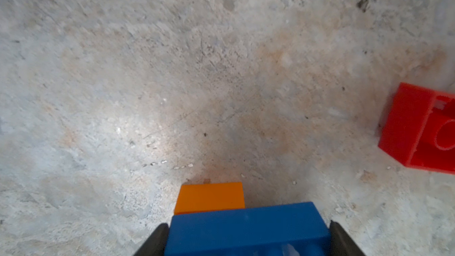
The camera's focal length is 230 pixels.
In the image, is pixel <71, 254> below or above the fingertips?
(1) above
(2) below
(2)
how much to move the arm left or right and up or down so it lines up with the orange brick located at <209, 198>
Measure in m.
Left 0.016 metres, up 0.009 metres.
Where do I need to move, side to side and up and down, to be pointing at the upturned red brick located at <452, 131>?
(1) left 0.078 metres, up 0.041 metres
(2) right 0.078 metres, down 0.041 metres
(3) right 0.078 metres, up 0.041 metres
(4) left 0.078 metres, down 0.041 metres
(3)
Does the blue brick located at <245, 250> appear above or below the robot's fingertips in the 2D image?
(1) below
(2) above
(1)
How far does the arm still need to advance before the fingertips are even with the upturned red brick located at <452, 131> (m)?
0.010 metres.
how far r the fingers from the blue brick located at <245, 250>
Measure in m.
0.016 metres.
